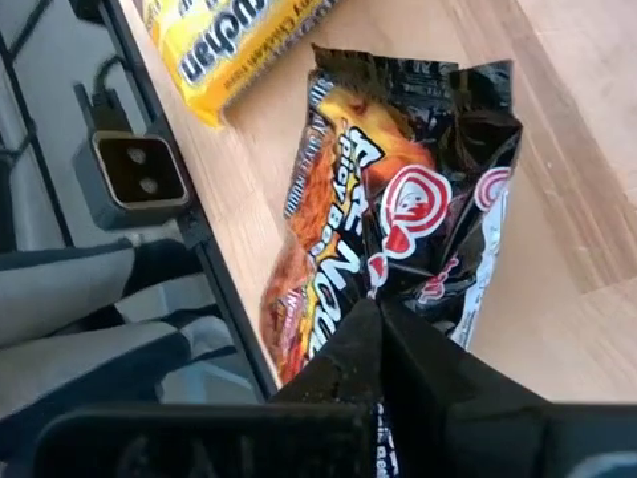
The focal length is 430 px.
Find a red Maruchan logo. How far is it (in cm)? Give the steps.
Pixel: (494, 179)
Edge pixels: (477, 206), (502, 168)
Span in pixels = √((502 - 477)² + (206 - 168)²) = 45 px
Real span ≈ 1.2 cm
Distance = focal length · real span / span in pixels = 430 · 1.2 / 45 = 11.5 cm
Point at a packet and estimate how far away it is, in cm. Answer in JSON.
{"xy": [219, 39], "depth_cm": 18.7}
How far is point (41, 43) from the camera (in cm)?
179.7
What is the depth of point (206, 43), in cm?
19.1
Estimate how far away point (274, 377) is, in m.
0.234
